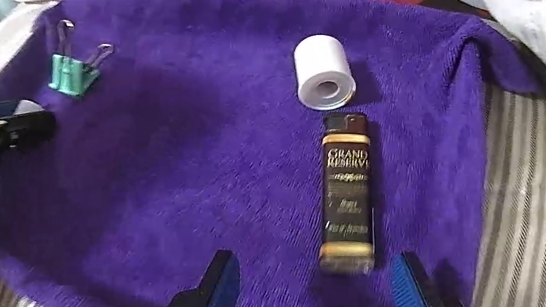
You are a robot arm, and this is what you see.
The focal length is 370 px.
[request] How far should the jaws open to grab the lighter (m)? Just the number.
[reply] 0.021
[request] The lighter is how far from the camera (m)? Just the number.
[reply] 0.163
